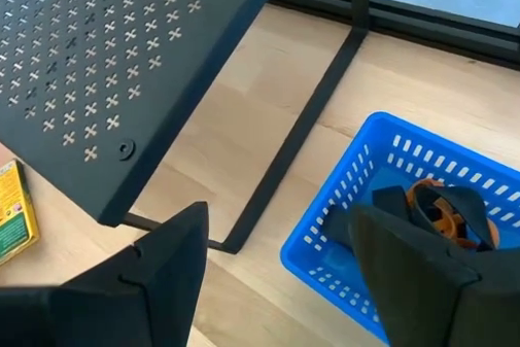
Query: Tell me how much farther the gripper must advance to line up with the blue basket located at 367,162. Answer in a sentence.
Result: The approach depth from the fingertips to the blue basket located at 367,162 is about 12 cm.
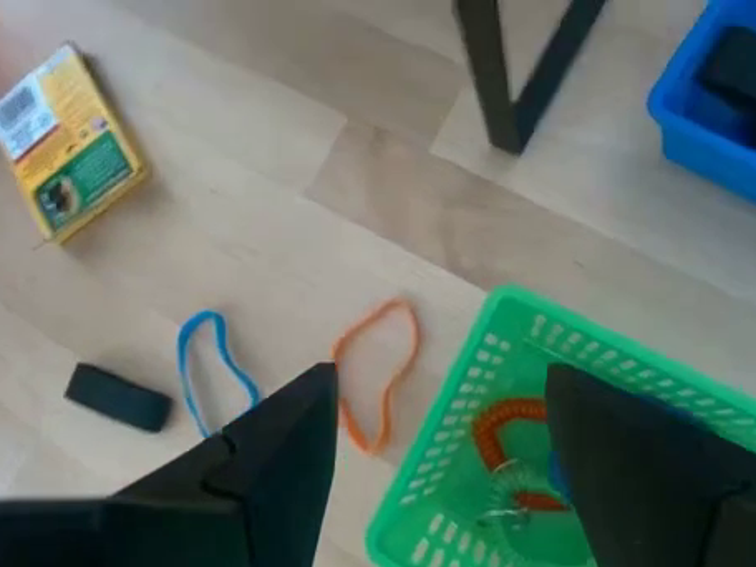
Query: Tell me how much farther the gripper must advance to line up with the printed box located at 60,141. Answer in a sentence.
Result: The approach depth from the fingertips to the printed box located at 60,141 is about 22 cm.
